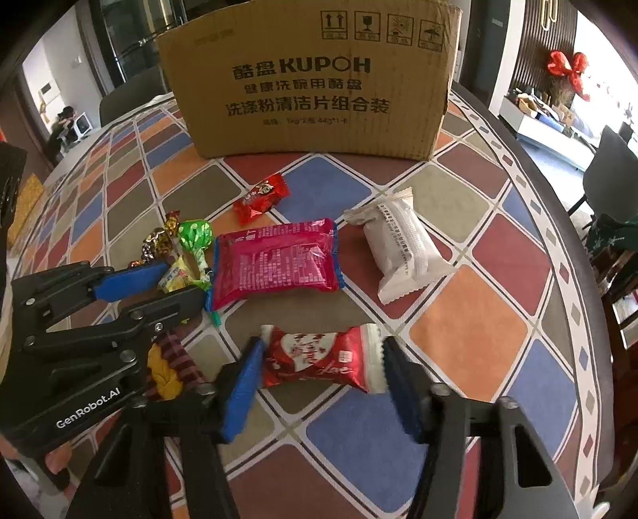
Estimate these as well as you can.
Guess how far the magenta packet at column 275, row 262 is from the lens. 13.2 cm
Guess how far the white packet at column 403, row 248 is from the lens. 12.2 cm
Guess how far the surface at column 187, row 236 is from the lens. 14.0 cm
Guess how far the surface at column 408, row 248 is from the lens. 12.1 cm
Guess how far the surface at column 367, row 97 is from the lens. 14.6 cm
Guess how far the surface at column 235, row 415 is from the lens. 6.9 cm
what's the real distance the magenta packet at column 275, row 262 to the surface at column 235, row 415 8.3 cm
Say the depth of the surface at column 435, row 344. 12.1 cm
